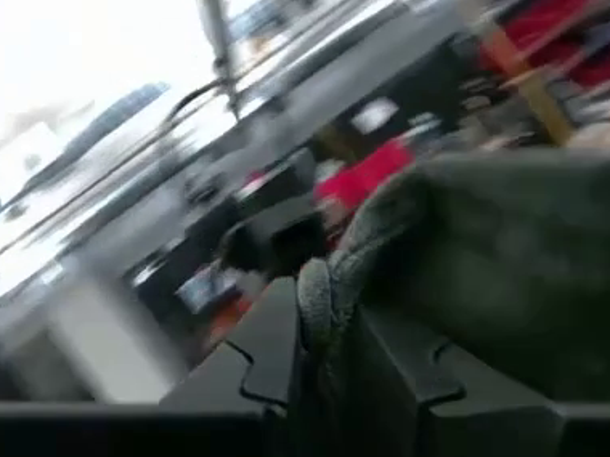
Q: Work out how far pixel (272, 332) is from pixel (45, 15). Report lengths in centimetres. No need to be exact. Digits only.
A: 329
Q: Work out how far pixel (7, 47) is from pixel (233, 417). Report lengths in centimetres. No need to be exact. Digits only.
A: 341
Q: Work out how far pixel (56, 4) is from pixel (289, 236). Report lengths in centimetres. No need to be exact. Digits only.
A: 301
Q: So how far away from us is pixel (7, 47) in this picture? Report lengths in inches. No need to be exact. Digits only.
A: 110
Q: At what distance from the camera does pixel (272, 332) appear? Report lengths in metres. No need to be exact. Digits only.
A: 0.08
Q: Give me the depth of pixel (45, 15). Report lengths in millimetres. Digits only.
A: 2761
